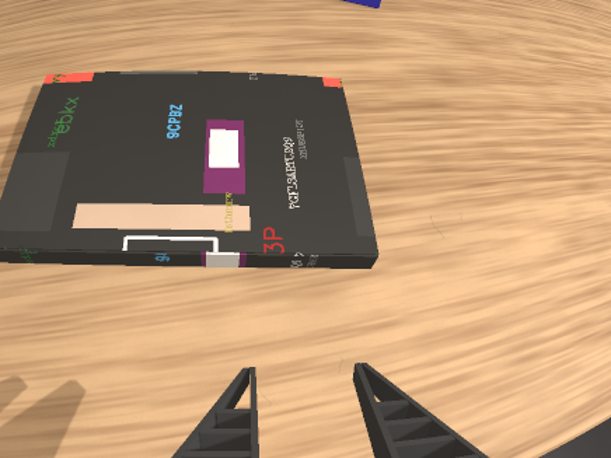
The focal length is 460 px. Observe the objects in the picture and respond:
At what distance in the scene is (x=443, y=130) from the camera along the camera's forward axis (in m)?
0.326

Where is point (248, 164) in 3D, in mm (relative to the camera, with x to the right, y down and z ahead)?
(-32, -36, 257)

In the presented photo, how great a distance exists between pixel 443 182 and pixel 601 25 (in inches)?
20.09

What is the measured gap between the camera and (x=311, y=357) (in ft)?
0.714

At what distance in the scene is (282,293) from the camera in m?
0.233

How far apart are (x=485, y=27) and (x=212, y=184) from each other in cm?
36.4

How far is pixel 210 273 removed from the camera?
23.2 centimetres

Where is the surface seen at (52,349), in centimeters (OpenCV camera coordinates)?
(-12.1, 5.8, 19.4)

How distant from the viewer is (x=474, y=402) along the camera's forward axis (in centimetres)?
21.9

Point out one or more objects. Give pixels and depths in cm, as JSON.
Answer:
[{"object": "book", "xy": [187, 174], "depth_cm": 24.6}]

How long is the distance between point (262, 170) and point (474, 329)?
5.81 inches

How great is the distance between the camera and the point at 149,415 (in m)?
0.188

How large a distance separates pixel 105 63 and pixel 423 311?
0.278m

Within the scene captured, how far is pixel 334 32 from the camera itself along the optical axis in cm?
37.2

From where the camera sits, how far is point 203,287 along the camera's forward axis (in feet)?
0.745
